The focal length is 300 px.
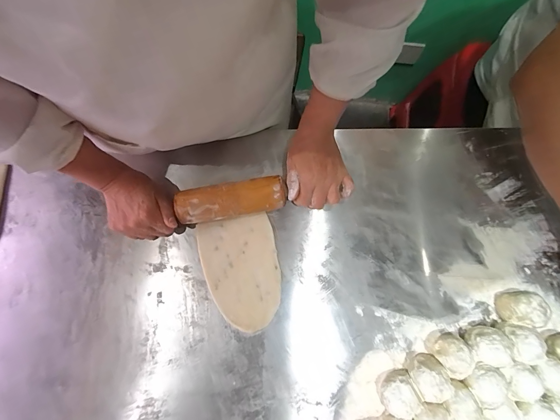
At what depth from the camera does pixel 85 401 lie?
0.443 metres

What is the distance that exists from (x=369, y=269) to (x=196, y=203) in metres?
0.292

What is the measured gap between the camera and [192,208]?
0.452 metres

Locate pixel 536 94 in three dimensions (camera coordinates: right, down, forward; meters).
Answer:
(0.380, -0.172, 0.445)

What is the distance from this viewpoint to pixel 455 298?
0.471 metres

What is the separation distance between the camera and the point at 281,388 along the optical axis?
0.445 m

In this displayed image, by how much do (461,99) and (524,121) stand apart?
52.8cm

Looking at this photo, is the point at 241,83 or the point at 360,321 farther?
the point at 360,321

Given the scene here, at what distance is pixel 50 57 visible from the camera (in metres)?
0.183

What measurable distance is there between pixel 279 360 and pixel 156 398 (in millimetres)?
191

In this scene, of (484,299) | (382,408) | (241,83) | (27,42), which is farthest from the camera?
(484,299)

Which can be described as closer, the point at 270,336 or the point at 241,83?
the point at 241,83

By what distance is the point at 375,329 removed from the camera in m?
0.461

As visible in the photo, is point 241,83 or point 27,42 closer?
point 27,42

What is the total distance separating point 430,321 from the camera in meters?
0.464

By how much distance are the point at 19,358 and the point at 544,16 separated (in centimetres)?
113.9

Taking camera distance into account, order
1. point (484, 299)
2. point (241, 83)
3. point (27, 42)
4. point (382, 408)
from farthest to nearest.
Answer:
point (484, 299)
point (382, 408)
point (241, 83)
point (27, 42)

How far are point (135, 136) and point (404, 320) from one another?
46.2cm

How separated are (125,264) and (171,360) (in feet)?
0.554

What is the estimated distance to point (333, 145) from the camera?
475mm

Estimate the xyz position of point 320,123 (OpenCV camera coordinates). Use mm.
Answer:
(61, -128, 445)

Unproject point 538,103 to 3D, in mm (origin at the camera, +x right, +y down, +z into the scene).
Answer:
(384, -158, 444)

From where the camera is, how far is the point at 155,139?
377 millimetres
